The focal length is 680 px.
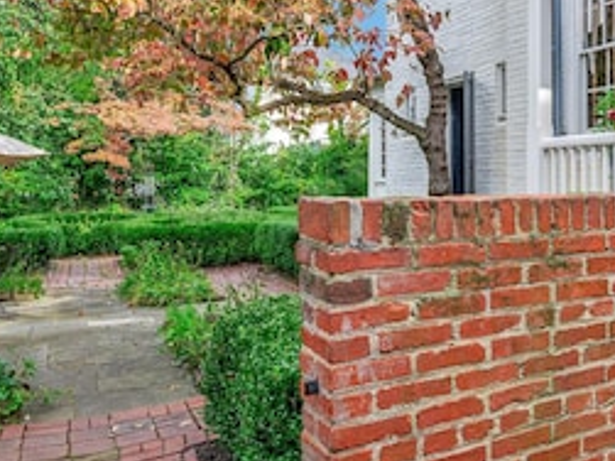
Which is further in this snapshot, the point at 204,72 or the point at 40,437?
the point at 204,72

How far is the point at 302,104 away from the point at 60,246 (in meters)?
6.57

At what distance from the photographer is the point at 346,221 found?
5.61ft

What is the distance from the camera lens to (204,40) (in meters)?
5.99

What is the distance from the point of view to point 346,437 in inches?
68.4

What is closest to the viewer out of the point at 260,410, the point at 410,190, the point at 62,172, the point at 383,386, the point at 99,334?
the point at 383,386

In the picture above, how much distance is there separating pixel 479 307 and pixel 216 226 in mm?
10691

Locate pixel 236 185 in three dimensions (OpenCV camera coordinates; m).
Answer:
(-1.49, -1.07, 16.87)

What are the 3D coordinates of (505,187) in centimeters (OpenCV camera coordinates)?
(222, -48, 732)

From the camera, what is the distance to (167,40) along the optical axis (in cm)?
618

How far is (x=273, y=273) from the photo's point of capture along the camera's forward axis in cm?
1164

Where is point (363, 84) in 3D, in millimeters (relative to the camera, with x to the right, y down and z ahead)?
(562, -1362, 6405)

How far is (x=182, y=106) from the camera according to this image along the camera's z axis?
12357 millimetres

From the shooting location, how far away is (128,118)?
14357 millimetres

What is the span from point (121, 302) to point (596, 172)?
6.36 meters

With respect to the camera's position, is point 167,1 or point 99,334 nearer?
point 167,1

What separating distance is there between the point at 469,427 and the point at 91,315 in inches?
275

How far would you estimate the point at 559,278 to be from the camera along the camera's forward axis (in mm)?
1980

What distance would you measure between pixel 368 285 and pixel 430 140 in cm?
482

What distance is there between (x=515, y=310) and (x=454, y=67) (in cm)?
687

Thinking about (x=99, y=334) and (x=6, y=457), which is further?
(x=99, y=334)

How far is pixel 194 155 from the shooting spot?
16.6 m

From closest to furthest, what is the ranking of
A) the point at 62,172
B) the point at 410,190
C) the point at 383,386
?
the point at 383,386
the point at 410,190
the point at 62,172
